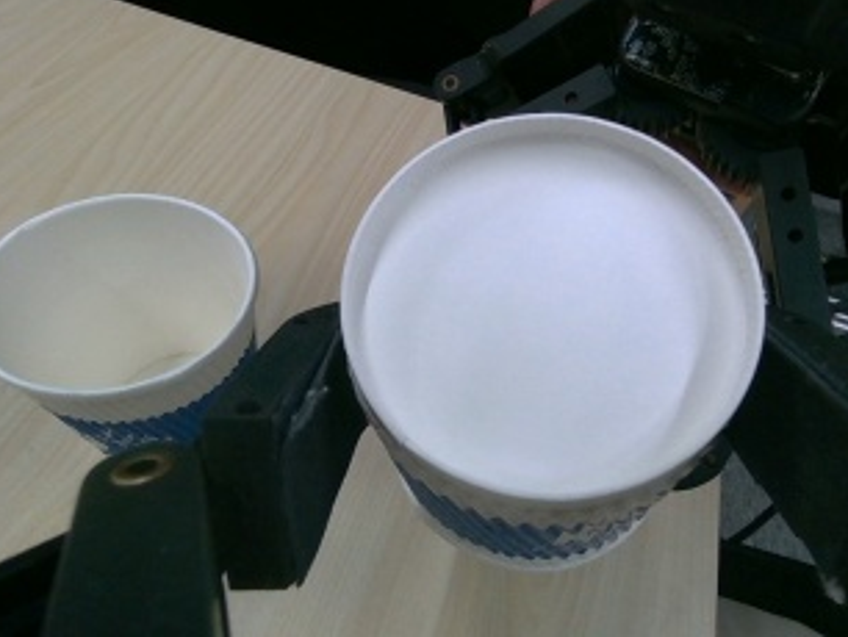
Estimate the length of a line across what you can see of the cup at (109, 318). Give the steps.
Actual span ≈ 7.8 cm
Endpoints: (48, 408), (190, 203)
Span in the image = √((190 − 48)² + (408 − 203)²) = 249 px
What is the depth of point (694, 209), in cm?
7.9
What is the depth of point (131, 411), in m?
0.173
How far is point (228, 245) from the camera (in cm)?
20.4
